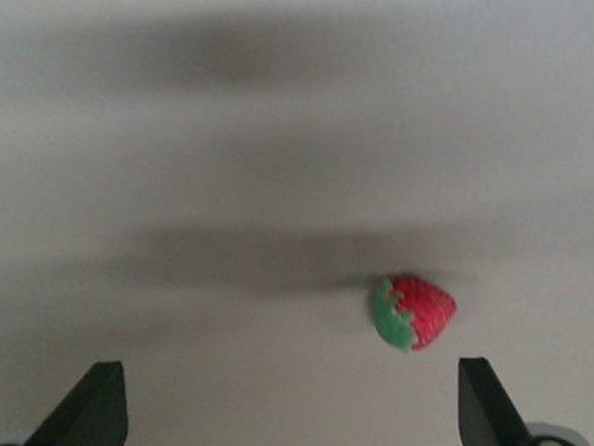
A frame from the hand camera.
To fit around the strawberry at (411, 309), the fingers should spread 0.033 m.
